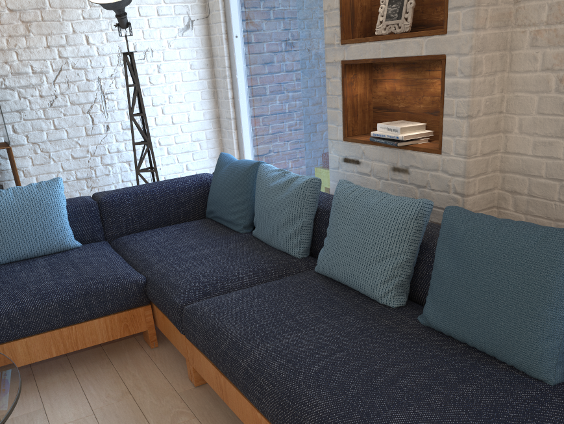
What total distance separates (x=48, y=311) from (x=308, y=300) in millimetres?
1205

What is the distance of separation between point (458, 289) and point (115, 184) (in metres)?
3.20

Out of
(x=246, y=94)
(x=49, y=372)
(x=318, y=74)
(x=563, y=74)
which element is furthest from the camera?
(x=246, y=94)

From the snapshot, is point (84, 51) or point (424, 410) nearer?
point (424, 410)

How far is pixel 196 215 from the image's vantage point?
363 cm

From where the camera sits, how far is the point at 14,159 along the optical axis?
3.99 metres

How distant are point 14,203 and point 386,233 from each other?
199 centimetres

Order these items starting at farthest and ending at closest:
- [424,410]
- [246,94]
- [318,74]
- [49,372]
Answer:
[246,94], [318,74], [49,372], [424,410]

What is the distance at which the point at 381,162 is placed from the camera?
2.72 metres

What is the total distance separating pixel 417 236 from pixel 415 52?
31.4 inches

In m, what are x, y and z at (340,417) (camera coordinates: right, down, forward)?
(0.16, 0.55, 1.45)

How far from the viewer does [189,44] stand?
448 centimetres

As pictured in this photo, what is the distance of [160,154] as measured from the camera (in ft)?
14.8

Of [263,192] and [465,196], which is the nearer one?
[465,196]

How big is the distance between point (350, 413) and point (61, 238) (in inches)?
85.6

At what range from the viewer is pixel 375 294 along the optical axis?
2103 mm

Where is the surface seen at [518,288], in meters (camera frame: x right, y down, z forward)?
(0.66, 0.21, 1.59)

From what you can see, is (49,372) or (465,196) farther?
(49,372)

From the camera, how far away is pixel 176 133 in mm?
4537

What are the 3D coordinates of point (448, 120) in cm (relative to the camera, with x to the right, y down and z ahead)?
(65, -35, 231)

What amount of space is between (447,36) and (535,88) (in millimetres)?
375

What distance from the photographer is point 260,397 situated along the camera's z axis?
1.70 metres

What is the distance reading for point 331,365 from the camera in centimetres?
169
